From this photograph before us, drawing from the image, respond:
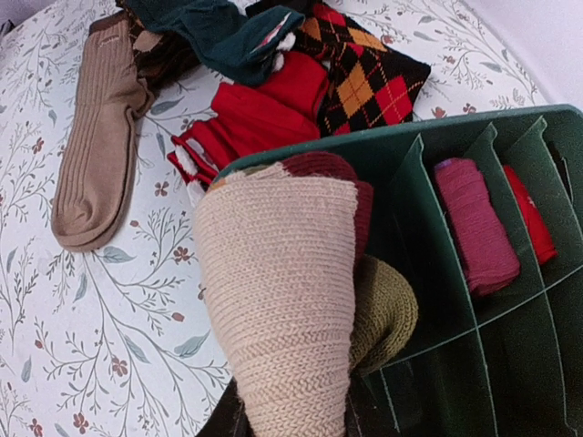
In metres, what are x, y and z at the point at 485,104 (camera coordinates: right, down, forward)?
(0.202, -0.118, 0.269)

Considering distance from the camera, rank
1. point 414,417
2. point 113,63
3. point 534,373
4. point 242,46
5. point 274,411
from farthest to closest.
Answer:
point 113,63 → point 242,46 → point 414,417 → point 534,373 → point 274,411

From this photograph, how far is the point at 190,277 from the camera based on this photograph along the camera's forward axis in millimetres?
217

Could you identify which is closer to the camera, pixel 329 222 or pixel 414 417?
pixel 329 222

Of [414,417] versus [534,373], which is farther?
[414,417]

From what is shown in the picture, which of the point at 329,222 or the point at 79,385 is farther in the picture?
the point at 79,385

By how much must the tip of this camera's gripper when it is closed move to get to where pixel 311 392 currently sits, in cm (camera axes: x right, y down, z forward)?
(0.3, -1.0, -2.7)

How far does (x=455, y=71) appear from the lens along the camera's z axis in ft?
0.923

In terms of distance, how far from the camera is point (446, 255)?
15.9 centimetres

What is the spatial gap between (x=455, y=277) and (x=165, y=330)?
0.646 ft

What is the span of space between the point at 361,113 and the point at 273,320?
21.5 centimetres

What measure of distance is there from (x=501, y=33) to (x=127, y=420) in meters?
0.603

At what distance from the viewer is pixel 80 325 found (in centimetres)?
20.2

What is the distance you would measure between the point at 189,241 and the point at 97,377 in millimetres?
138

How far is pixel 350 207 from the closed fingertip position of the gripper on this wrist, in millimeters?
58

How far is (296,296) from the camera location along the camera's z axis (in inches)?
3.02

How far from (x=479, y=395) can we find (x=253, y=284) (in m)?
0.154

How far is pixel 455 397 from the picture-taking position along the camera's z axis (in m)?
0.158

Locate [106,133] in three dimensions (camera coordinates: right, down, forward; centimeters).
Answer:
(-17.3, -7.7, 24.6)

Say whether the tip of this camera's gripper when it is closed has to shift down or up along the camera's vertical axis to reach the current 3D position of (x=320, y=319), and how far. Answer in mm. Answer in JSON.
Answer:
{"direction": "up", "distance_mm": 26}

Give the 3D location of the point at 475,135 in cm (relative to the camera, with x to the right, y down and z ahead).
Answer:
(12.2, -5.4, 17.8)

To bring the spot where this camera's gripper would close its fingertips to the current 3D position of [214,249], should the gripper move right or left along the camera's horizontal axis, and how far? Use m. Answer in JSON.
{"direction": "left", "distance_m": 0.024}

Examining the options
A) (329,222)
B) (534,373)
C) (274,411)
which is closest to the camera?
(274,411)

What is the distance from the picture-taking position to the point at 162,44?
0.850ft

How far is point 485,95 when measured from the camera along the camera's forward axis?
0.898 ft

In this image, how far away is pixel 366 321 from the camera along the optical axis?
9.4 cm

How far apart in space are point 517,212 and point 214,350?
22.5 centimetres
